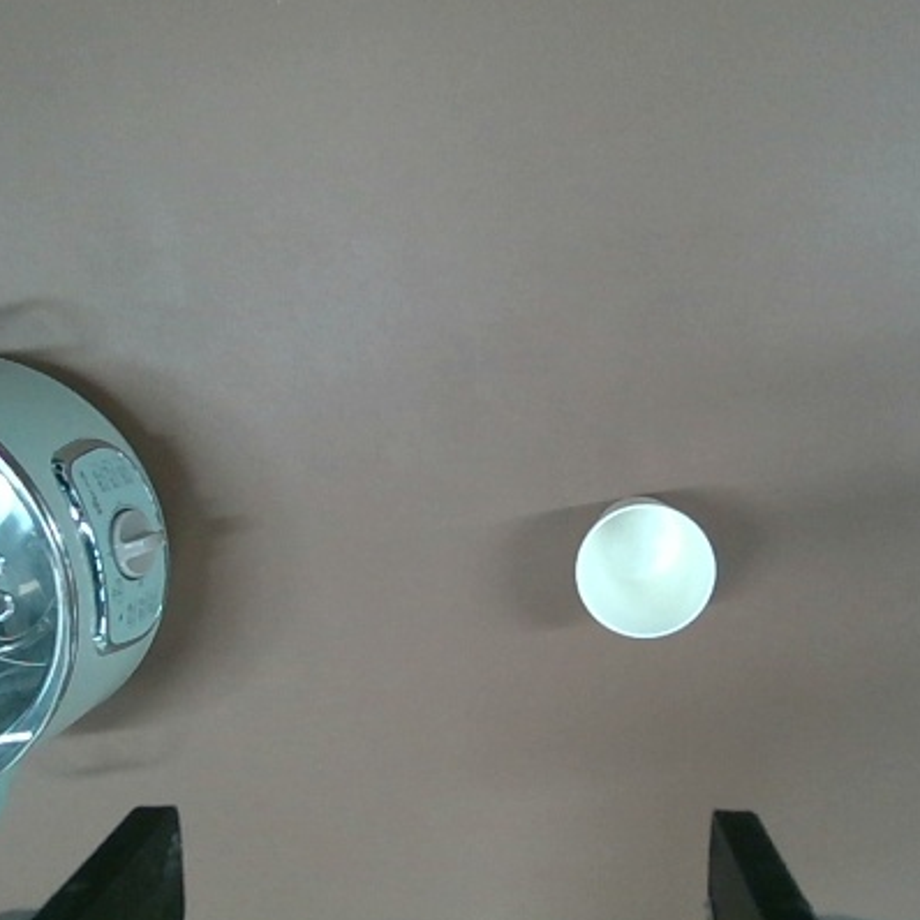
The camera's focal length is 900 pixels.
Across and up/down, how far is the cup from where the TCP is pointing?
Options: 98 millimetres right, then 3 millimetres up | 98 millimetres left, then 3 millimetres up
98 millimetres right, then 3 millimetres up
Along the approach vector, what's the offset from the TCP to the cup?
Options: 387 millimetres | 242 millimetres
387 millimetres
